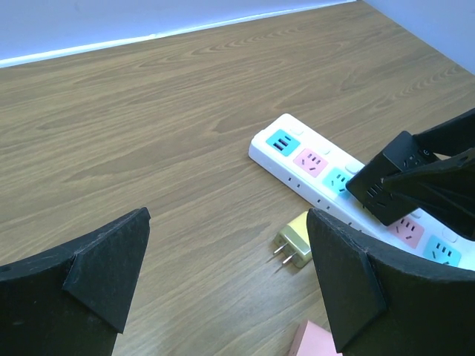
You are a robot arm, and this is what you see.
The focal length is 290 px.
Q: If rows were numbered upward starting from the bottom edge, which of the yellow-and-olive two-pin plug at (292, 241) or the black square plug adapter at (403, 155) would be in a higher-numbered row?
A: the black square plug adapter
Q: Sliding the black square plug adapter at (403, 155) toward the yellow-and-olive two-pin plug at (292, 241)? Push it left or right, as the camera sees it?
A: left
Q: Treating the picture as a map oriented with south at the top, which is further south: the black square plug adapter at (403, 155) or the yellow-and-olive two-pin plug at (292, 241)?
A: the black square plug adapter
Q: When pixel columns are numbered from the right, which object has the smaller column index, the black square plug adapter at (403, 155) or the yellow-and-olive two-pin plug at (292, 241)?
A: the black square plug adapter
